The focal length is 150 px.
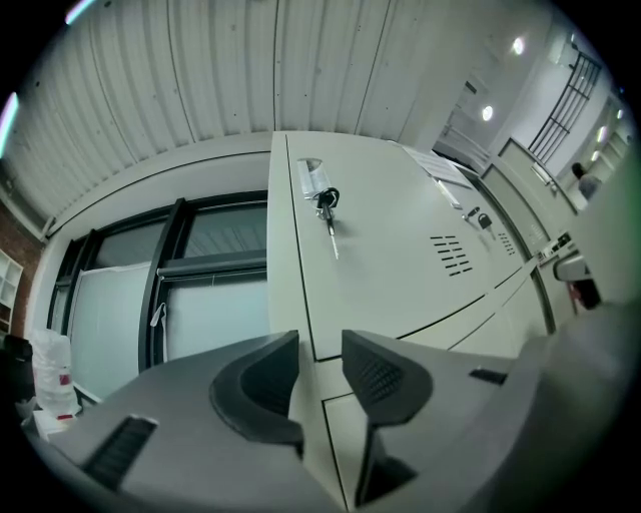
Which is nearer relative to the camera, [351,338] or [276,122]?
[351,338]

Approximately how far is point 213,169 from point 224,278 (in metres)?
0.89

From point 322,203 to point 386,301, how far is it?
4.61 inches

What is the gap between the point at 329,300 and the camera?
0.418 feet

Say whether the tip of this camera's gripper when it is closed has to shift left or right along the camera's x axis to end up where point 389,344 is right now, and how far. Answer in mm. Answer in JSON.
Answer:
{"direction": "right", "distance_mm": 29}

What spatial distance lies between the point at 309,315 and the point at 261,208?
1359mm

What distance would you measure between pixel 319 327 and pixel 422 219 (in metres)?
0.21

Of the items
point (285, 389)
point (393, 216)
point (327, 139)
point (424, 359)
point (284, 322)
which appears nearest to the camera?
point (424, 359)

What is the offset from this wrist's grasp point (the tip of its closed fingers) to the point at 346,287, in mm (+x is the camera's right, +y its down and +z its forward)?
(16, -26, 21)

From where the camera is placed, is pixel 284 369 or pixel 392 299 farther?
pixel 392 299

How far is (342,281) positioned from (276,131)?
0.39 metres

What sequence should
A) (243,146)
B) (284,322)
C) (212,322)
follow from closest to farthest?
1. (284,322)
2. (212,322)
3. (243,146)

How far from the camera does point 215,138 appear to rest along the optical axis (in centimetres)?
96.6

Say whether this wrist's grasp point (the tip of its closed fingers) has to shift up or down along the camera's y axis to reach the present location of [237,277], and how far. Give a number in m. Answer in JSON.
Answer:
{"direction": "down", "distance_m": 0.071}

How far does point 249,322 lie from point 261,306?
109 millimetres

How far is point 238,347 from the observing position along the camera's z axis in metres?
0.07

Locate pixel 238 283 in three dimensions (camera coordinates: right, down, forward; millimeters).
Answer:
(-472, 158, 829)

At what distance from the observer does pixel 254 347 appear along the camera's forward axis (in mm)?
67

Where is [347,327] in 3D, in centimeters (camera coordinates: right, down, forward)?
(2.3, 5.8, 11.7)

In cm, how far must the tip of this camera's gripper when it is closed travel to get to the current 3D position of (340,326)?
1.2

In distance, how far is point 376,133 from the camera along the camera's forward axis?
1199 mm

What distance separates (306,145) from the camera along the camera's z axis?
0.26 meters

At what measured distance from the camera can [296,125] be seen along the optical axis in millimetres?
1058

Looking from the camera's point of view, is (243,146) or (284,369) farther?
(243,146)

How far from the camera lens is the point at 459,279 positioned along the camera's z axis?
15.4 centimetres

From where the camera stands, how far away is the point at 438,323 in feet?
0.41

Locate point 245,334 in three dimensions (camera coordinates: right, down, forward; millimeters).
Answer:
(-384, 411, 704)
